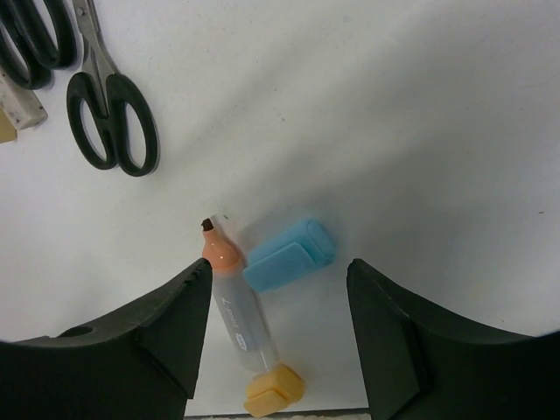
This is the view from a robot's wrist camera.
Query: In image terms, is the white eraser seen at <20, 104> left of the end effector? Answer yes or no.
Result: yes
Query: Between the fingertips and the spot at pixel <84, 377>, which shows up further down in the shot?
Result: the spot at pixel <84, 377>
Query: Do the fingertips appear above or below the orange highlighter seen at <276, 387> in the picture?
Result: above
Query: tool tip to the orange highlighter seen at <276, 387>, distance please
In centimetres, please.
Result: approximately 9.7 centimetres
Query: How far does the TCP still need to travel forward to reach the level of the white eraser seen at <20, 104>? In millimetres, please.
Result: approximately 94 millimetres
